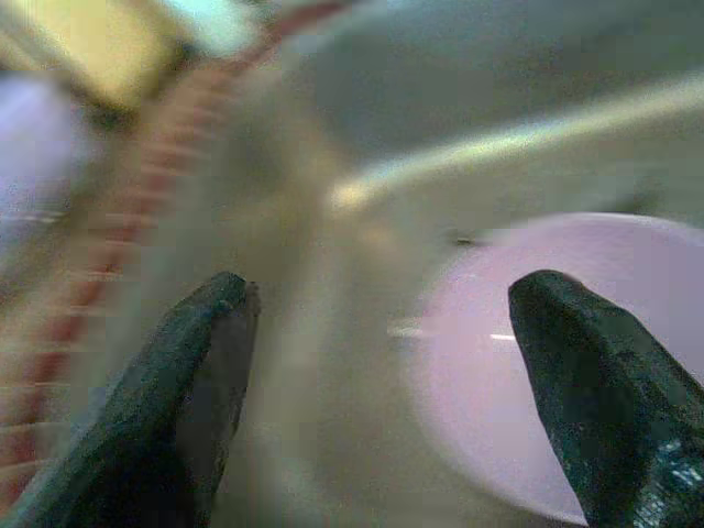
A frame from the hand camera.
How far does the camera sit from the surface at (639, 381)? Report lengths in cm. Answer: approx. 6.2 cm
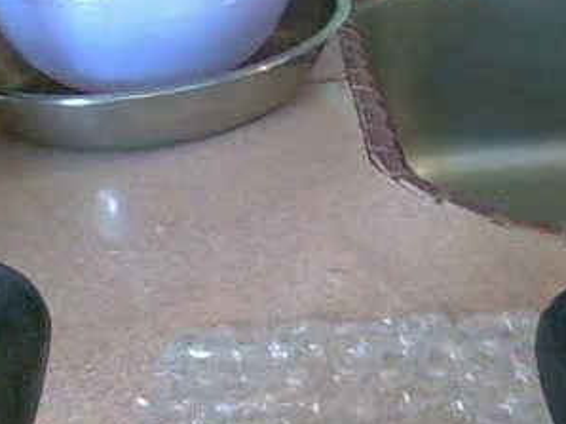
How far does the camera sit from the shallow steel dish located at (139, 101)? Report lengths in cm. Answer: approx. 28.1 cm
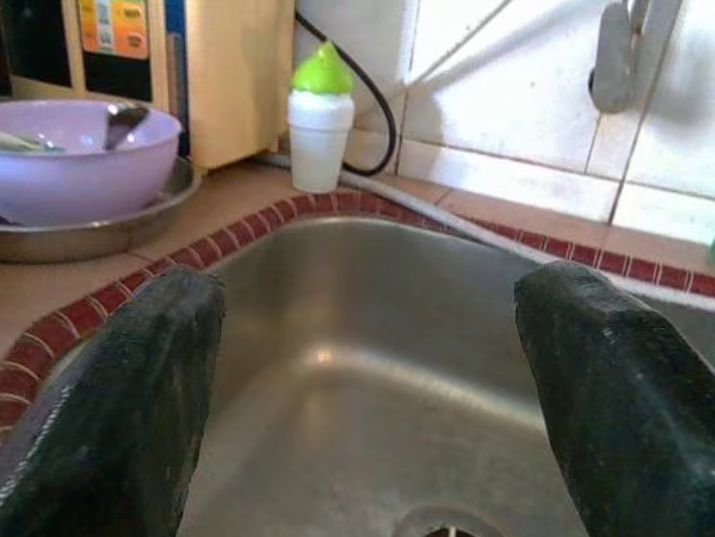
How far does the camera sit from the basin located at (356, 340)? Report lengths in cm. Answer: approx. 49.1 cm
